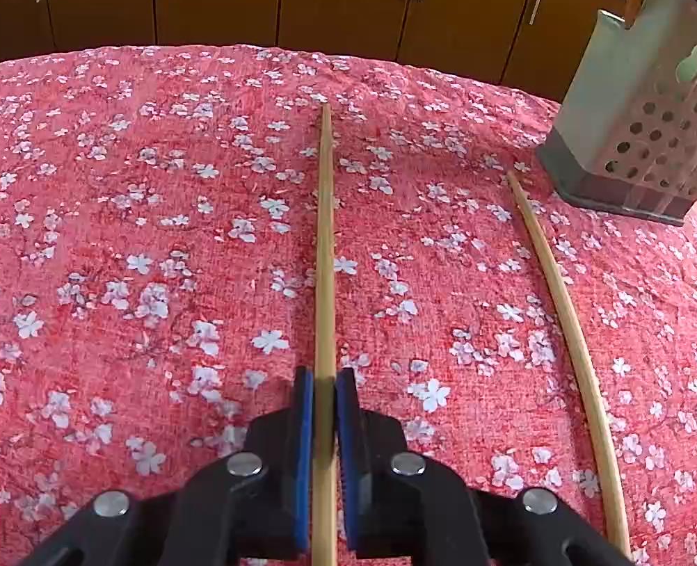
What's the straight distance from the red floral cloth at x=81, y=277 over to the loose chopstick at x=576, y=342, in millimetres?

It's about 193mm.

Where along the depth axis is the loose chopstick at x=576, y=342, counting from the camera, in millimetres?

It's about 153mm away.

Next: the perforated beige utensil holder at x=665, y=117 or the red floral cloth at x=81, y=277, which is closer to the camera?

The red floral cloth.

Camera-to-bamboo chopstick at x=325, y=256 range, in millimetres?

The depth is 160mm.

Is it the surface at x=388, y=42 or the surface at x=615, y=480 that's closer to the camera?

Should be the surface at x=615, y=480.

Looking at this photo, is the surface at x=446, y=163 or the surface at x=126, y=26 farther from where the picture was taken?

The surface at x=126, y=26 sits farther back.

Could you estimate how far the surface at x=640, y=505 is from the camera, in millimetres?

That's 116mm.

